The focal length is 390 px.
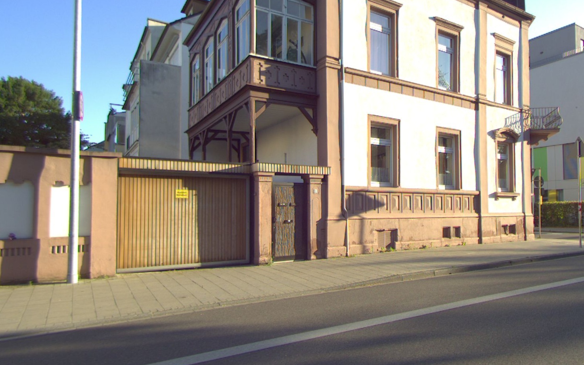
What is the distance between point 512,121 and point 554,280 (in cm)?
1067

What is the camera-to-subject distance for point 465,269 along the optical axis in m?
9.05

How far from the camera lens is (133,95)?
21.0m

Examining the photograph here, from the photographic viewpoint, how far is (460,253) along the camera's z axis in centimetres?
1122

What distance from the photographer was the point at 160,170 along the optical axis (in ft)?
30.9

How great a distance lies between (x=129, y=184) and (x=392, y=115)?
26.6 ft

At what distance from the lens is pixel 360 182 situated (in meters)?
11.9

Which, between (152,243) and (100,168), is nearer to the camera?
(100,168)

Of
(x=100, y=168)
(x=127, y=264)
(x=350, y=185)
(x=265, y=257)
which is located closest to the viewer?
(x=100, y=168)

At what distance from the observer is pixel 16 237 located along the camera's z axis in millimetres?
7971

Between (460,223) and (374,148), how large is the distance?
420cm

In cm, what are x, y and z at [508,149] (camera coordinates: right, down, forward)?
(915, -135, 1587)

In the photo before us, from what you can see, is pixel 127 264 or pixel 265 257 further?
pixel 265 257

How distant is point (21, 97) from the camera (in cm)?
4249

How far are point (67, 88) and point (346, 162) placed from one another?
282 inches

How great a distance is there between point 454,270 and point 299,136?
6.25 m

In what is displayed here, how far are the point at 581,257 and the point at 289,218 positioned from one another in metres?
8.29

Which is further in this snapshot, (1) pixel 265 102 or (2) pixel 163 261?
(1) pixel 265 102

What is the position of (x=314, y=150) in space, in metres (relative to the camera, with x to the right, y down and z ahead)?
(0.70, -0.96, 11.95)

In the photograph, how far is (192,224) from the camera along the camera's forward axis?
9936 millimetres

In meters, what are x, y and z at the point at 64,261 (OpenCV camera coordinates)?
(-4.53, 1.52, 8.16)

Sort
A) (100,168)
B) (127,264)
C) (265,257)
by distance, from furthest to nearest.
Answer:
1. (265,257)
2. (127,264)
3. (100,168)

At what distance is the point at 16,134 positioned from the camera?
41.7 m
